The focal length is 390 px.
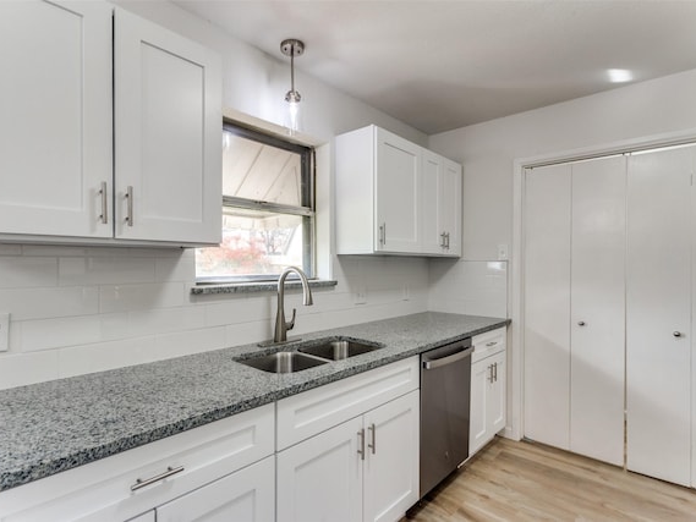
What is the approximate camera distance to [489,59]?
2099mm

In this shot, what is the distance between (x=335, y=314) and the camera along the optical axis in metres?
2.40

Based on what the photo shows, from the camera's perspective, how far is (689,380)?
2.25 meters

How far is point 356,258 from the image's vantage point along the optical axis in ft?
8.45

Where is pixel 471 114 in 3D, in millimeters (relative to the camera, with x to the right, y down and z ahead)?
(908, -1082, 2865)

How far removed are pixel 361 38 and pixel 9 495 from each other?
208 cm

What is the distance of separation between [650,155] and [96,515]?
10.2ft

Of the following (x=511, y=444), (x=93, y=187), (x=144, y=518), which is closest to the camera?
(x=144, y=518)

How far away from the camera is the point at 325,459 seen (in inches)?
57.6

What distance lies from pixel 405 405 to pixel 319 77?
1900mm

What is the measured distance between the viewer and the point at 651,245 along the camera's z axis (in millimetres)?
2365

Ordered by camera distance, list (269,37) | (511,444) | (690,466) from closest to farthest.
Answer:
(269,37) → (690,466) → (511,444)

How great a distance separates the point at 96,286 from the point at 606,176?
290cm

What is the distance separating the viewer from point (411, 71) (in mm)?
2238

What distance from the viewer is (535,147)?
110 inches

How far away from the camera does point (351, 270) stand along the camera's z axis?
100 inches

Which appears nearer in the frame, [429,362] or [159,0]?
[159,0]

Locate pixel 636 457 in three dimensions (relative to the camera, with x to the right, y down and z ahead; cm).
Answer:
(177, 121, 241)

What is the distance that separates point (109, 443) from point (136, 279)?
791 millimetres

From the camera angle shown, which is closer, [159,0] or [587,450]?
[159,0]

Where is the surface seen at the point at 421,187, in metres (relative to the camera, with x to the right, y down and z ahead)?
(0.49, -0.49, 2.59)

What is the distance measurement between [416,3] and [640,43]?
120 cm
